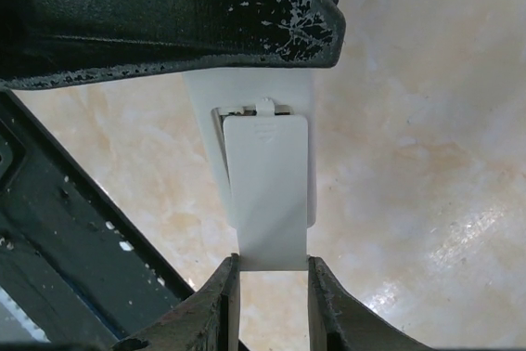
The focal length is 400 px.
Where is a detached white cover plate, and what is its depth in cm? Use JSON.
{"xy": [265, 139], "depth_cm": 11.9}
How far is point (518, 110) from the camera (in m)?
0.204
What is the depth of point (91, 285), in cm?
29.4
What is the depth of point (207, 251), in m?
0.268
